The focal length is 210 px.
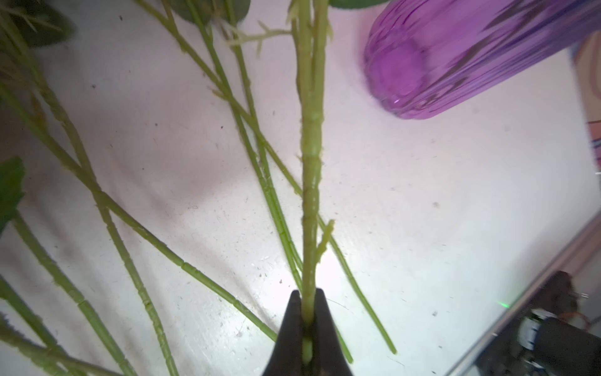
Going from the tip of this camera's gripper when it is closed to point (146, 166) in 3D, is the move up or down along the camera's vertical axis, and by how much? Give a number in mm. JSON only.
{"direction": "up", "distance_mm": 64}

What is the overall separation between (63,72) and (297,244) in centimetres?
21.5

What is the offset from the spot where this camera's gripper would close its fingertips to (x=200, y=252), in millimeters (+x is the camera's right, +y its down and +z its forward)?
(-86, 2, 83)

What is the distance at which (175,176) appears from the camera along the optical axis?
0.170m

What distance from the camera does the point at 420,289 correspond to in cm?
24.4

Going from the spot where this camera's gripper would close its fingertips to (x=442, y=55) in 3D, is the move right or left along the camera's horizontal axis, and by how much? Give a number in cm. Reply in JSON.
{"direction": "right", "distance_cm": 10.1}

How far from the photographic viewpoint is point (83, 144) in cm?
15.2

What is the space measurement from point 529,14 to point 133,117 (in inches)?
10.25

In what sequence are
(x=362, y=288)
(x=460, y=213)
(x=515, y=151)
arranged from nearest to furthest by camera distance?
(x=362, y=288), (x=460, y=213), (x=515, y=151)

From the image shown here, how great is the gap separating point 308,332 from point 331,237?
0.140 m

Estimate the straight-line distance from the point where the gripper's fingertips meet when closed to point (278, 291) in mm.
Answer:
113

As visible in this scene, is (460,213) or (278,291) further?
(460,213)

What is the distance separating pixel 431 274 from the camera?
0.248m

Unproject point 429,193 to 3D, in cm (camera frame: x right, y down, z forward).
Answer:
(14.7, 1.0, 24.4)

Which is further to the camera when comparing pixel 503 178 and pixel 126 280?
pixel 503 178

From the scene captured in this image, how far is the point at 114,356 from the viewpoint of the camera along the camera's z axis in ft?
0.521

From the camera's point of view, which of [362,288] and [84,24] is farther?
[362,288]

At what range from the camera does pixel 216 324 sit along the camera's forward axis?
182 mm

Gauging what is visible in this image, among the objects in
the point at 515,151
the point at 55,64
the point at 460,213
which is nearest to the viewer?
the point at 55,64

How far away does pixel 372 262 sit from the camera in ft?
0.738

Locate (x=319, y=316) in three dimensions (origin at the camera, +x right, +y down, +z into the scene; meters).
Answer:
(0.006, 0.045, 0.076)

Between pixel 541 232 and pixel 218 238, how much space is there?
438 mm

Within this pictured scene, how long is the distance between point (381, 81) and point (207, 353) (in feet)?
0.901

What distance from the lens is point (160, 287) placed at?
0.555ft

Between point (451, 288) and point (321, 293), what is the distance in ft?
0.836

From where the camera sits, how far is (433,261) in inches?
9.79

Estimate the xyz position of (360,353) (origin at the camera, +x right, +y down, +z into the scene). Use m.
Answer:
(0.062, 0.169, 0.224)
